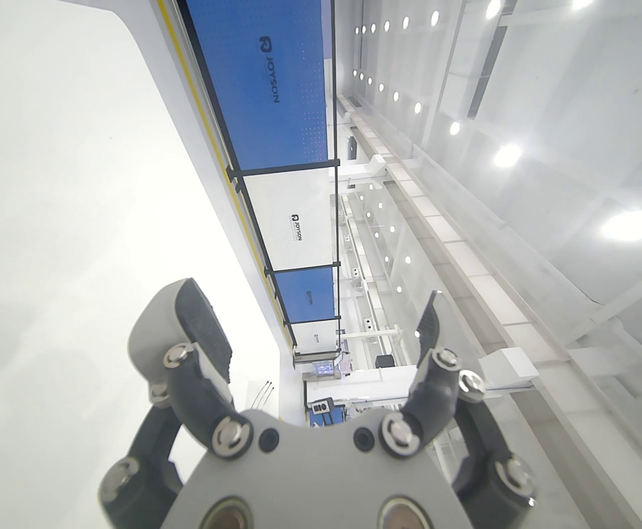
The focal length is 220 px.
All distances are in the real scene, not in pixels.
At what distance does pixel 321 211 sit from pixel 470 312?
11.704ft

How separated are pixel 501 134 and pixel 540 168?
856 millimetres

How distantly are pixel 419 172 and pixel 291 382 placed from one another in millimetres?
5289

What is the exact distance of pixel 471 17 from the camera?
11.682ft

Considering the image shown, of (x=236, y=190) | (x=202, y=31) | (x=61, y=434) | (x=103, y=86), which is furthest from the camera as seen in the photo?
(x=236, y=190)

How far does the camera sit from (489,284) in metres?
3.757

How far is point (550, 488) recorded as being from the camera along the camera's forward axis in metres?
2.580

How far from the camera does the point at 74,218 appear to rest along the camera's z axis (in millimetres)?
186

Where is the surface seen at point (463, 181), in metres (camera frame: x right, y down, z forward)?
(2.865, -1.729, 4.328)

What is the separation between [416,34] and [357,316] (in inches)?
248.08

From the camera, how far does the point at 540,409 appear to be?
2743 mm

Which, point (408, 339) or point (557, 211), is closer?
point (557, 211)

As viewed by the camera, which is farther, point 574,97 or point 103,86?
point 574,97

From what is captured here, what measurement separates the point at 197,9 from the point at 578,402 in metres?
4.833

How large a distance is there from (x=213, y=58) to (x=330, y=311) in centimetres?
258.7

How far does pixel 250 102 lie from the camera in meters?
1.633

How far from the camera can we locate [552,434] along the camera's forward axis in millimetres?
2617

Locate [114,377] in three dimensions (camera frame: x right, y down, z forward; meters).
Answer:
(-0.195, 0.104, 0.216)

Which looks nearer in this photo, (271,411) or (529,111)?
(271,411)

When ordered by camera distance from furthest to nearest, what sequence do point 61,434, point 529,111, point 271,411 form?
point 529,111
point 271,411
point 61,434

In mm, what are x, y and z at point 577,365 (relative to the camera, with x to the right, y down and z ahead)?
(3190, 1158, 2716)

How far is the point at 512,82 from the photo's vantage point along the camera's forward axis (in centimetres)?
321.0

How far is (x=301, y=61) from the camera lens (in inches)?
58.54
